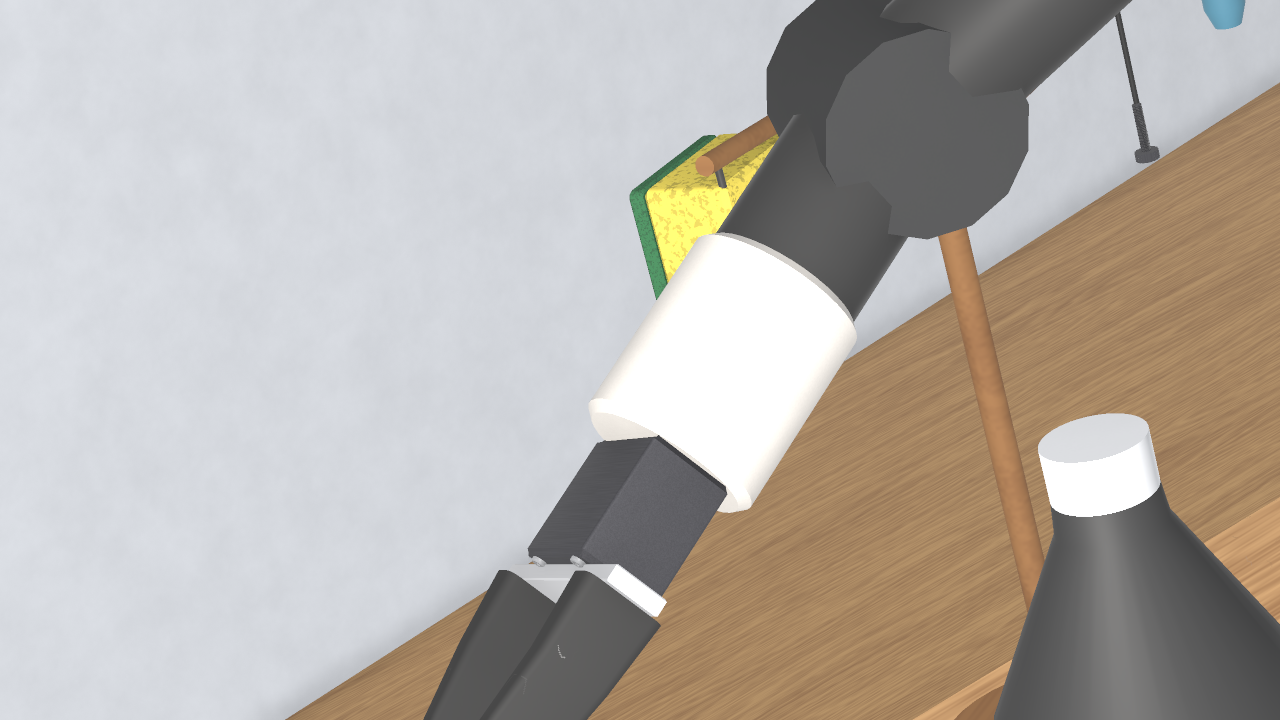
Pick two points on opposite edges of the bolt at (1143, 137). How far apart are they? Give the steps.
True span ≈ 2.3 cm
Edges: (1137, 104), (1148, 162)
Span in the image = √((1148 − 1137)² + (162 − 104)²) = 59 px
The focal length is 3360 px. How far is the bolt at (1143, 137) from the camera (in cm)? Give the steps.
Depth = focal length × true span ÷ span in the image = 3360 × 2.3 ÷ 59 = 131.0 cm
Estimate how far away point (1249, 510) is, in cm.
366.9
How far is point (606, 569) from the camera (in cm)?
98.8
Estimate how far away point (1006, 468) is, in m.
1.334
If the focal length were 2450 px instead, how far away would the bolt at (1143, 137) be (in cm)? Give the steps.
Depth = focal length × true span ÷ span in the image = 2450 × 2.3 ÷ 59 = 95.5 cm
